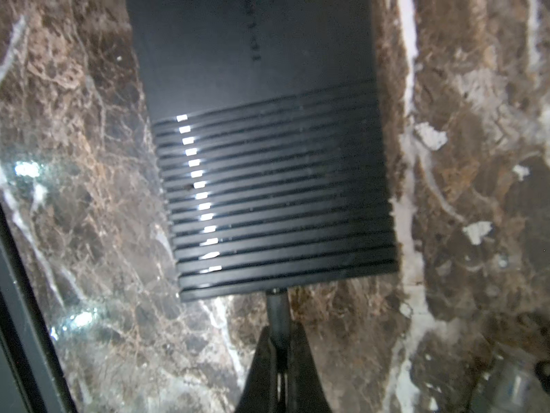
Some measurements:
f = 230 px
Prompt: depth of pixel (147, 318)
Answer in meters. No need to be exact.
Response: 0.11

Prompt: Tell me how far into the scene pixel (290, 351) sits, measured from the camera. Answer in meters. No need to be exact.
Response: 0.08

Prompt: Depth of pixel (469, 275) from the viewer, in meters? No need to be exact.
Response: 0.09

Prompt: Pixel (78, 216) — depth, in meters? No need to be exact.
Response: 0.10

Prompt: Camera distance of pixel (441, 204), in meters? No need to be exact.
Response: 0.09

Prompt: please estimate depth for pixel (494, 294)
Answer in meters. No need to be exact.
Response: 0.09

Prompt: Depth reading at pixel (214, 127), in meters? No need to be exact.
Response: 0.07

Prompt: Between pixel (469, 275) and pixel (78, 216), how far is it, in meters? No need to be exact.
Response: 0.16

